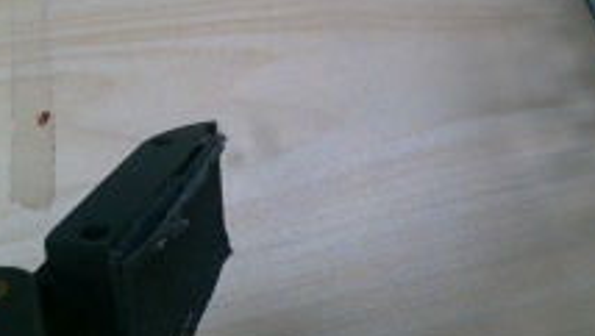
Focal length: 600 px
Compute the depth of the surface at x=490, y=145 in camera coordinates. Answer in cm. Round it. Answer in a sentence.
The depth of the surface at x=490, y=145 is 15 cm.
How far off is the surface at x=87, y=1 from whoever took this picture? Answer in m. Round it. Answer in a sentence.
Along the camera's viewing axis, the surface at x=87, y=1 is 0.17 m out.
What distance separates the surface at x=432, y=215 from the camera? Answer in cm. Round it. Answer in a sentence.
The surface at x=432, y=215 has a depth from the camera of 14 cm.
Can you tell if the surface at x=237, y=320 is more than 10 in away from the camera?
no
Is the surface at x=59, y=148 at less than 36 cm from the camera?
yes
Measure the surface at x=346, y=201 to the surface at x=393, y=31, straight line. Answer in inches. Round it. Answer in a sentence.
The distance of the surface at x=346, y=201 from the surface at x=393, y=31 is about 2 in.
